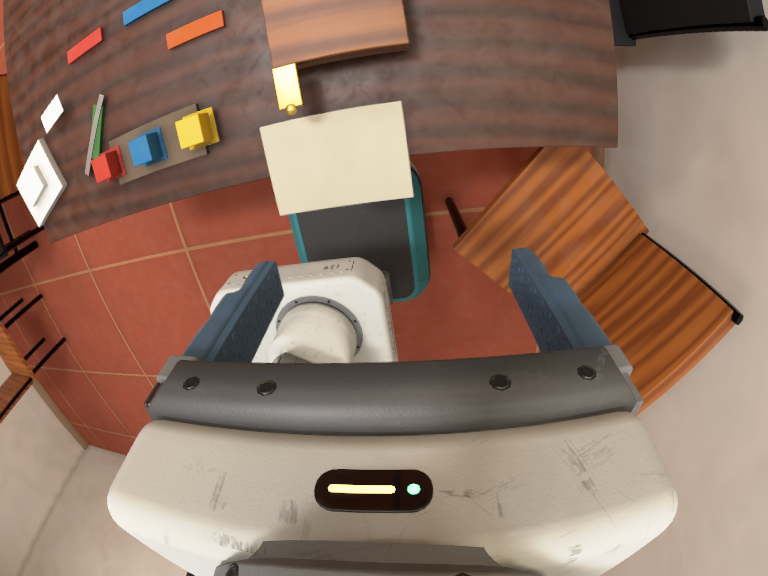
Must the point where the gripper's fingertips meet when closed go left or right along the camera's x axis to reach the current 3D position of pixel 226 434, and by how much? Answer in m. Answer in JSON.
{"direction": "left", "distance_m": 0.036}

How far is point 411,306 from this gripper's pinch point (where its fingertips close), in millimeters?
1384

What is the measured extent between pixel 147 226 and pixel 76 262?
0.719 metres

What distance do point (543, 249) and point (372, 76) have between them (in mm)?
669

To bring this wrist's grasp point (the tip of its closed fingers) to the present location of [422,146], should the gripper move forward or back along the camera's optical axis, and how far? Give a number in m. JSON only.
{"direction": "forward", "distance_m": 0.329}

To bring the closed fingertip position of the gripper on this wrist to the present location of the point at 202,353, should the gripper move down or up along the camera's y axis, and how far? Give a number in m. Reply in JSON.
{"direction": "down", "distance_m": 0.029}

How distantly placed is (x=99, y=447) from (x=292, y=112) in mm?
4314

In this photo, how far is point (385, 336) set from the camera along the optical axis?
25.08 inches

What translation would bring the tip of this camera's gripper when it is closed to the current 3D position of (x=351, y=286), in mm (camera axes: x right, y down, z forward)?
(-59, 5, 422)

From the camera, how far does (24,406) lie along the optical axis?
79.13 inches

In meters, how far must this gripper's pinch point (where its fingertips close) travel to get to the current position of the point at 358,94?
0.403

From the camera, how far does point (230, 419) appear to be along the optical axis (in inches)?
2.54

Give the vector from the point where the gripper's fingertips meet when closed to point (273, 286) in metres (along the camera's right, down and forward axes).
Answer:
(-0.056, 0.007, -0.006)

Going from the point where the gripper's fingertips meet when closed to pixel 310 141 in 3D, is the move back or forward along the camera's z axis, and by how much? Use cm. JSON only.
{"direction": "forward", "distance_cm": 32.6}

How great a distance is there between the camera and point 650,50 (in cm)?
63.4

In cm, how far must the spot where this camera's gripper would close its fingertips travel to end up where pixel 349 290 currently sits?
43.1

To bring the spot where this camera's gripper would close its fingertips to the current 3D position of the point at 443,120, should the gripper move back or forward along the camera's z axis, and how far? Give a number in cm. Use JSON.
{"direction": "forward", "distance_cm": 30.7}

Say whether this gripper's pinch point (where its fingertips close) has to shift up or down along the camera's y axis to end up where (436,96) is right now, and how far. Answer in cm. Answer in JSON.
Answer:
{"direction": "up", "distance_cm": 26.9}

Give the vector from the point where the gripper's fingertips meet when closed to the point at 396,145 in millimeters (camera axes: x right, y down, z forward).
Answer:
(14, -202, 324)

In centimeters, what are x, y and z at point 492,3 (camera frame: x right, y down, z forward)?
(15.6, -40.9, 37.1)
